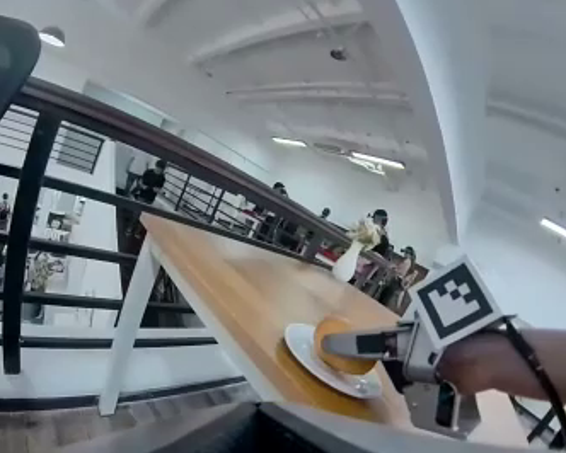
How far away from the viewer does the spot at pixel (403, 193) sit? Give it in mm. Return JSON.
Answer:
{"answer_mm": 5300}
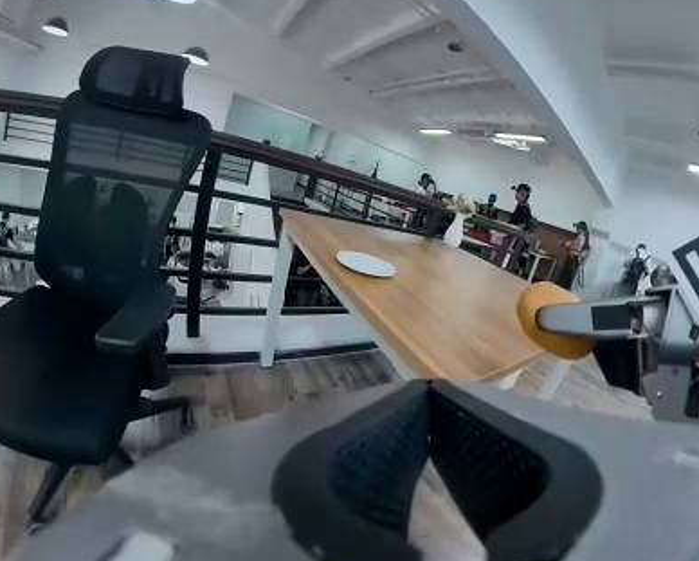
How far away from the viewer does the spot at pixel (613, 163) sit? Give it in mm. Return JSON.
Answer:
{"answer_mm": 2691}
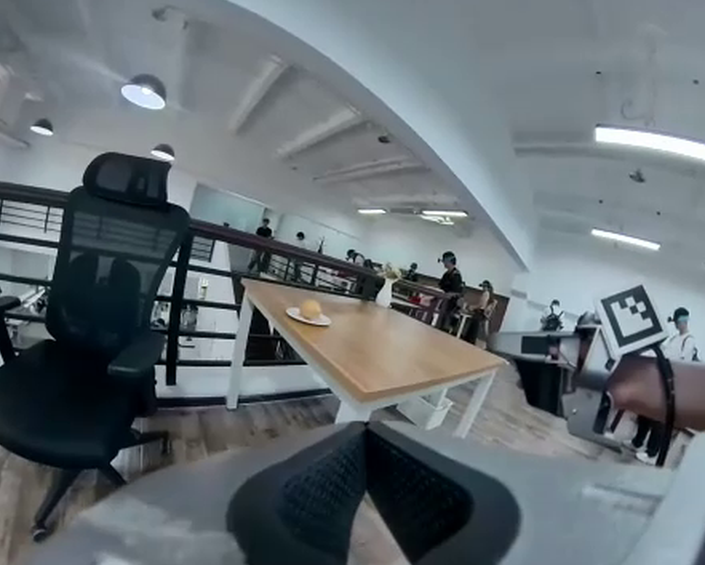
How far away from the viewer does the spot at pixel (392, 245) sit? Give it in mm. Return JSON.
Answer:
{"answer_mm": 6335}
